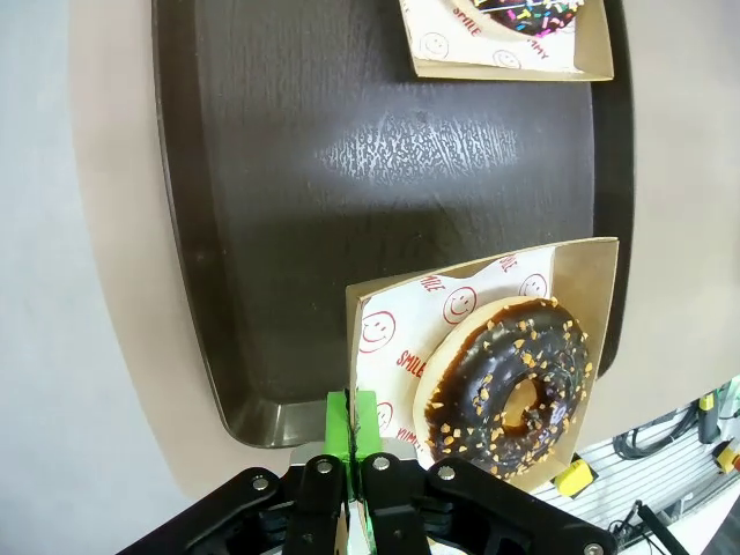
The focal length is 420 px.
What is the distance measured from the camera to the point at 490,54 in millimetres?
218

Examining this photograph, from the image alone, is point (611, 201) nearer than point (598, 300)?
No

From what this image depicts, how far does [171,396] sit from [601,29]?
37.9cm

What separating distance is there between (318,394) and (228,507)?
20.4 cm

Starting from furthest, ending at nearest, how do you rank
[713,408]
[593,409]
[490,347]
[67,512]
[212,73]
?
[67,512]
[713,408]
[593,409]
[212,73]
[490,347]

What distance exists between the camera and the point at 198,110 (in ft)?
0.701

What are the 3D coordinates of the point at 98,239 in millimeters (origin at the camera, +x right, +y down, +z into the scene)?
(-167, -29, 229)

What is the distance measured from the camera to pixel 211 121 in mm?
218

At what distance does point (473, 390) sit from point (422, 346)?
28 millimetres

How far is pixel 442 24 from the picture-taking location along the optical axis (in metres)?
0.209

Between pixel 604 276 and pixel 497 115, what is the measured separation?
0.403 feet

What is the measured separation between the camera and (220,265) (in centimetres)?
24.4

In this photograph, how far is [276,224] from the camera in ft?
0.799

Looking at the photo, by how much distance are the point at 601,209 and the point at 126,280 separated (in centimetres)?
32.7

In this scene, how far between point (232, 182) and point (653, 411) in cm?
45.3

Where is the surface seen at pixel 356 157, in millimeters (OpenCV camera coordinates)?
(-4, -75, 237)

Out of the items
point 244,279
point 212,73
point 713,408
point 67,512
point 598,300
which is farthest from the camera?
point 67,512

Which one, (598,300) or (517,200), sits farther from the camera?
(517,200)

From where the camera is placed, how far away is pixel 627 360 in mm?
328

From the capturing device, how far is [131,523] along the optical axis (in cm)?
83.9

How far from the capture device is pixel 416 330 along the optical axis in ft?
0.535

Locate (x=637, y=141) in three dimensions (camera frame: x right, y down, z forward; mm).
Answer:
(215, -113, 265)

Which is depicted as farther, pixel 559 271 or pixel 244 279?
pixel 244 279
